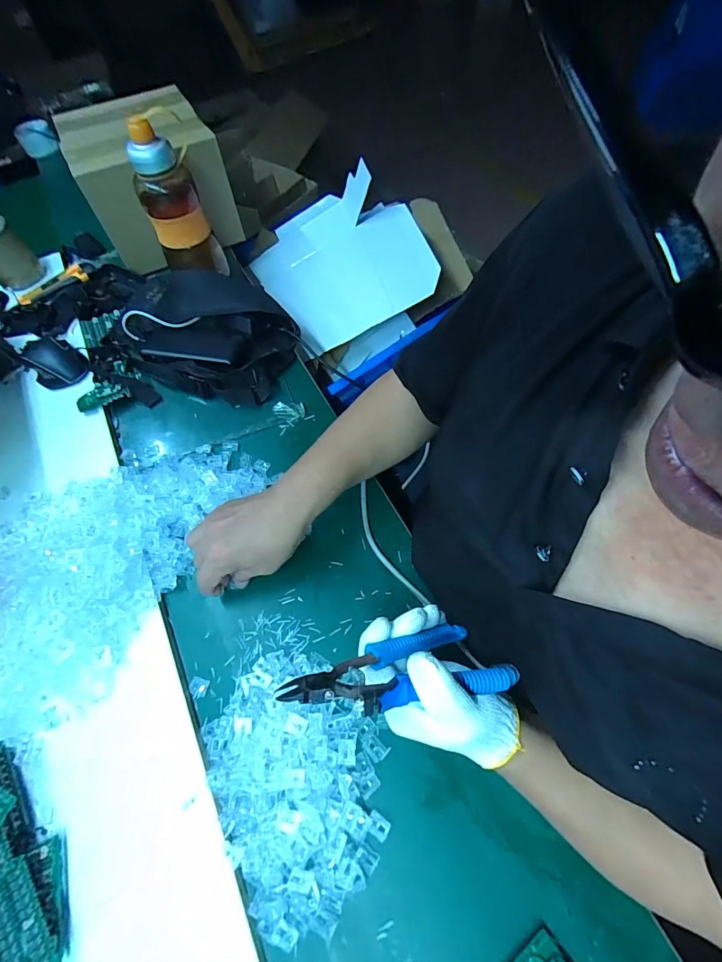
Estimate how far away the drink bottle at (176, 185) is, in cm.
59.0
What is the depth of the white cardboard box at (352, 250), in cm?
83.0
